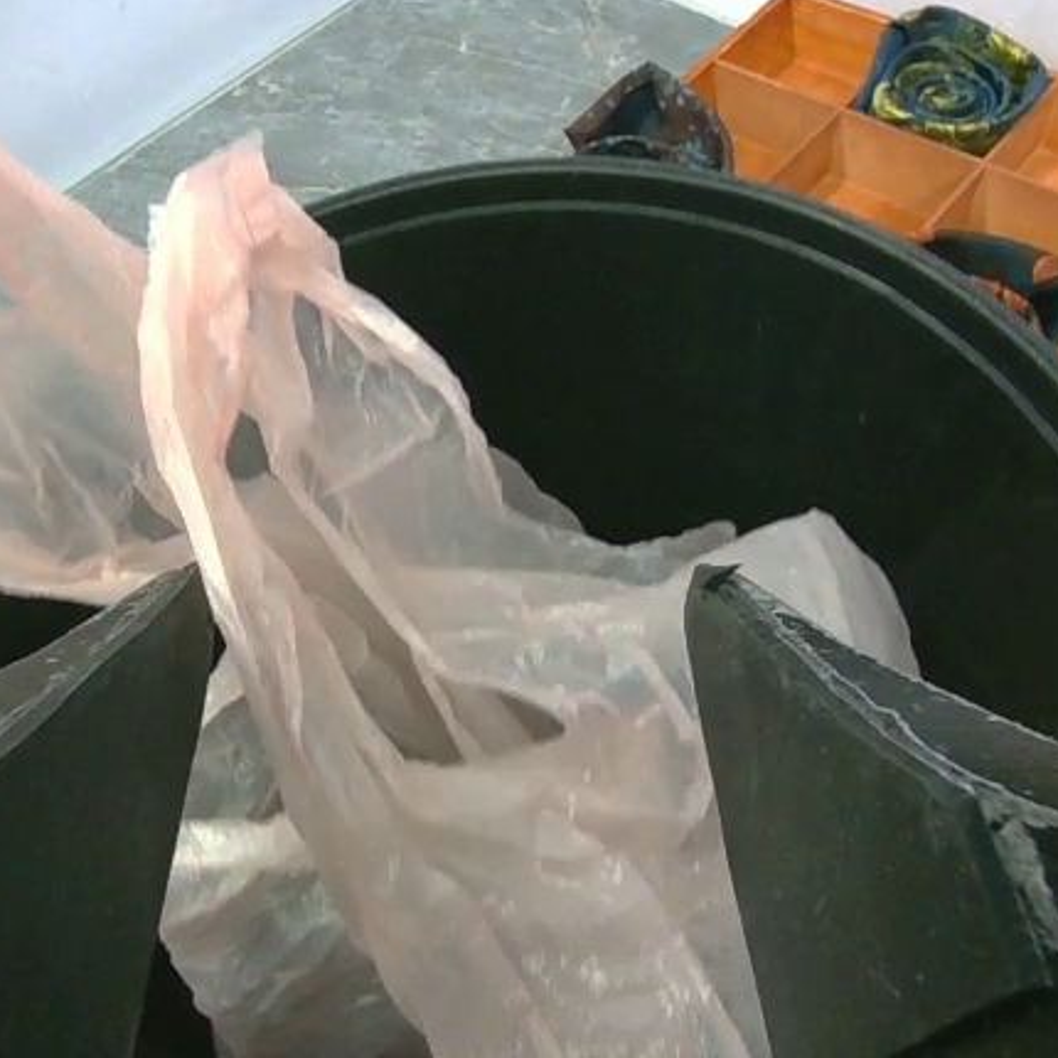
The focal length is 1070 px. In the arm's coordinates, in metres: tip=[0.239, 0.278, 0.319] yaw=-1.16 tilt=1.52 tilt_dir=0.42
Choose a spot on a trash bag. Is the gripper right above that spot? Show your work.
Trash bag: at (552, 872)
Spot straight below the gripper: (481, 719)
Offset right in the picture ~ 0.010 m
Offset up in the picture ~ -0.024 m
Picture right, in the arm's axes = (cos(yaw), sin(yaw)) = (cos(-1.16), sin(-1.16)) = (0.399, -0.917)
Picture up, in the arm's axes = (-sin(yaw), cos(yaw)) = (0.917, 0.399)
Move = offset right * picture right + offset up * picture up = 0.010 * (0.399, -0.917) + (-0.024) * (0.917, 0.399) = (-0.018, -0.019) m
Target = tip + move = (0.239, 0.278) + (-0.018, -0.019) = (0.221, 0.259) m
Length of the move = sqrt((-0.018)**2 + (-0.019)**2) = 0.026 m
Lined up (within 0.02 m)? 0.026 >= 0.02, so no
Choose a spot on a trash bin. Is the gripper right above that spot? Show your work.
Trash bin: at (727, 357)
Spot straight below the gripper: (481, 719)
Offset right in the picture ~ 0.060 m
Offset up in the picture ~ 0.107 m
Picture right, in the arm's axes = (cos(yaw), sin(yaw)) = (cos(-1.16), sin(-1.16)) = (0.399, -0.917)
Picture up, in the arm's axes = (-sin(yaw), cos(yaw)) = (0.917, 0.399)
Move = offset right * picture right + offset up * picture up = 0.060 * (0.399, -0.917) + 0.107 * (0.917, 0.399) = (0.122, -0.012) m
Target = tip + move = (0.239, 0.278) + (0.122, -0.012) = (0.361, 0.266) m
Length of the move = sqrt(0.122**2 + (-0.012)**2) = 0.123 m
Lined up (within 0.02 m)? 0.123 >= 0.02, so no
